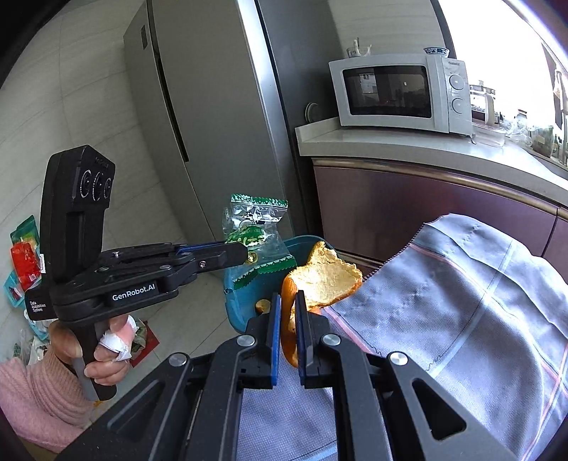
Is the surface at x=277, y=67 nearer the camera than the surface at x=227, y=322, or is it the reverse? The surface at x=277, y=67.
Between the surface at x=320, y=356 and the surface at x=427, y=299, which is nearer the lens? The surface at x=320, y=356.
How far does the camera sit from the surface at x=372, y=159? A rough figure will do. 48 cm.
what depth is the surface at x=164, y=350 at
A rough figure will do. 103 cm.
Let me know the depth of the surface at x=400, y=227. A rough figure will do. 53 cm.
